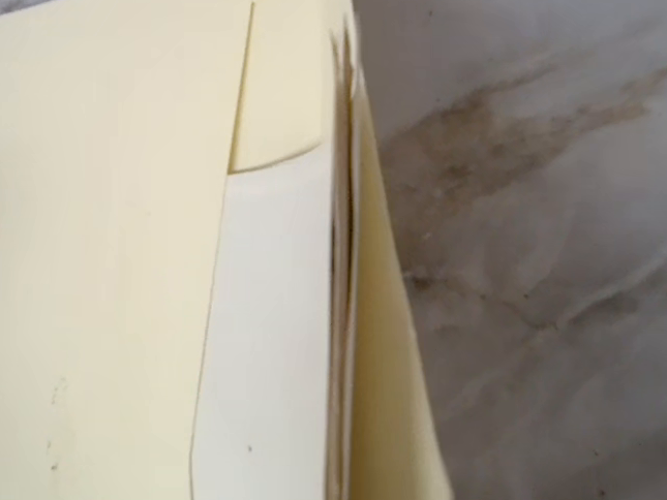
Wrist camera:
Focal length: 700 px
Straight-line distance, the surface at (281, 294) to the surface at (46, 237): 7.0 centimeters.
The distance from the camera to the surface at (46, 237) comes out to 17.6 centimeters.
Between the surface at (528, 110) and the surface at (577, 413), the distance is 5.3 centimeters.
Going straight from the surface at (481, 464) to the surface at (125, 217) covers 9.7 centimeters.
